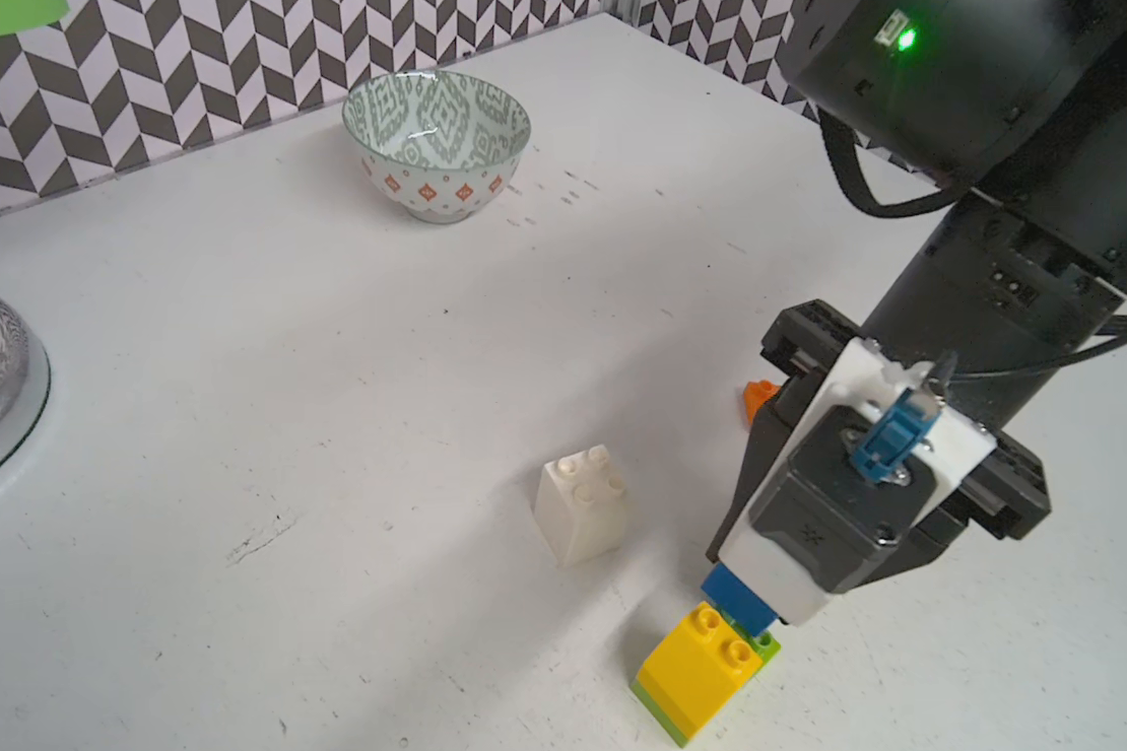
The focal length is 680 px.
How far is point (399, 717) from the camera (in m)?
0.262
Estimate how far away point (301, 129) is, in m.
0.494
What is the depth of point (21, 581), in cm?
27.3
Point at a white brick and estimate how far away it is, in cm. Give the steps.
Location: (581, 502)
Edge pixels: (563, 457), (599, 555)
Apparent size = sqrt((599 - 563)^2 + (555 - 457)^2) = 104 px
Physical size: about 4.7 cm
Depth = focal length * physical size / apparent size = 680 * 4.7 / 104 = 30.7 cm
